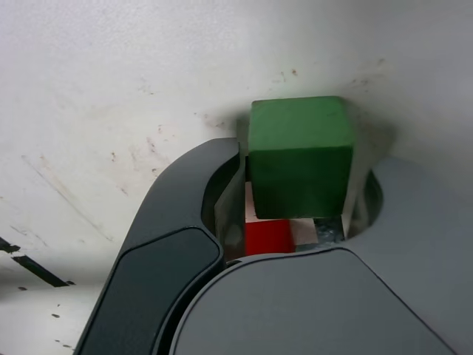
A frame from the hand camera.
From this photo, how wide is the green cube at pixel (301, 140) (cm)?
3.6cm

How far back from the lens is the green cube at pixel (301, 140) (cm)?
10.3cm

